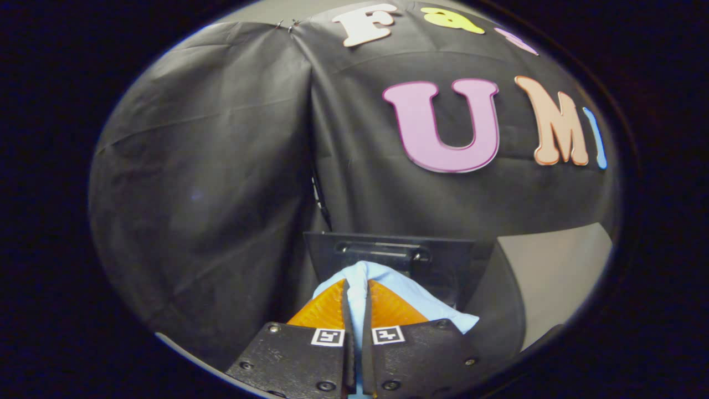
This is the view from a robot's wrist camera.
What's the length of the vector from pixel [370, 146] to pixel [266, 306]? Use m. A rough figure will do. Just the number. 0.59
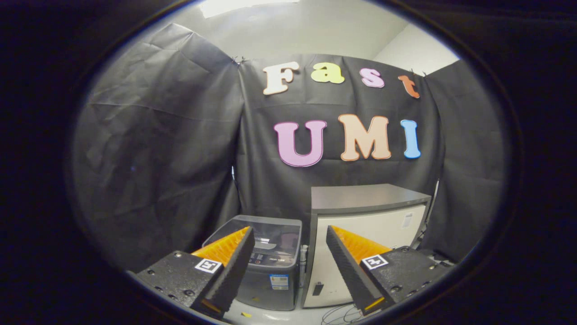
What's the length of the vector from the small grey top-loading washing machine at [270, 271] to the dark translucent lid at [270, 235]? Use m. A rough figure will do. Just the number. 0.23
